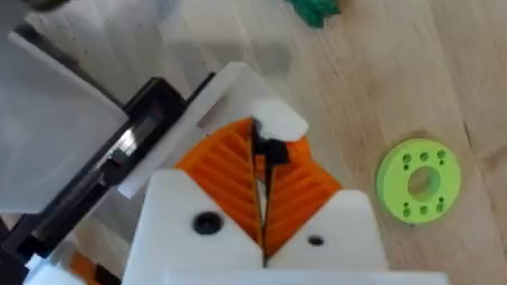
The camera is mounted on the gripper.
The width of the lime green disc at [421, 158] is 8.7 centimeters.
The small black screw at [208, 222] and the lime green disc at [421, 158] sit about 33.8 centimeters from each other.
Measured from the camera, the small black screw at [208, 222] is 13.9 centimeters away.
